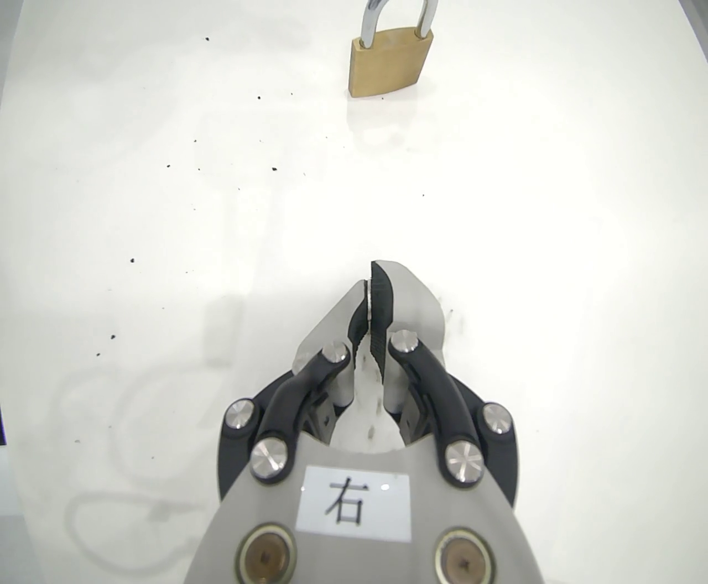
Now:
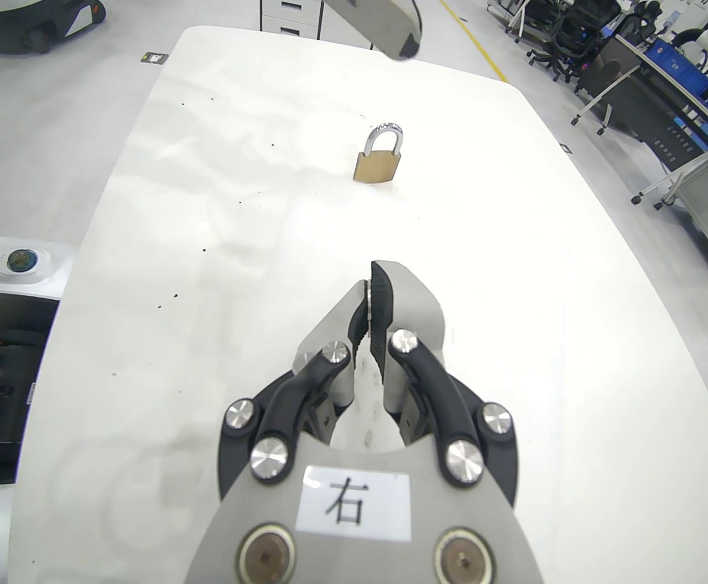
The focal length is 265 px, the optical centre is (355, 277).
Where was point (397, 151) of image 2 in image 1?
[426, 27]
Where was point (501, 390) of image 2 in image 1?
[550, 428]
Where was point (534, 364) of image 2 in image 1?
[601, 386]
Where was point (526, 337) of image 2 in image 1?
[598, 348]
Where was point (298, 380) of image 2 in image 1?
on the gripper
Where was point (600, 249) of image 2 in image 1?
out of view
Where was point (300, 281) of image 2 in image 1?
[274, 301]
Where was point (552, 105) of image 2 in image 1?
out of view
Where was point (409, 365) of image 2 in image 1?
on the gripper
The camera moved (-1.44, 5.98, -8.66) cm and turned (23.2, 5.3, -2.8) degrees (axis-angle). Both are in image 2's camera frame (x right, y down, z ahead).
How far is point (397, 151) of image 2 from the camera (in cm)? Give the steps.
Match in image 1: (426, 27)
Lens distortion: too large to triangulate
Depth by eye ≈ 25.7 cm
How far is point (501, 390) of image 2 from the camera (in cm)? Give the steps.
Match in image 1: (550, 428)
Lens distortion: too large to triangulate
Depth by eye ≈ 19.4 cm
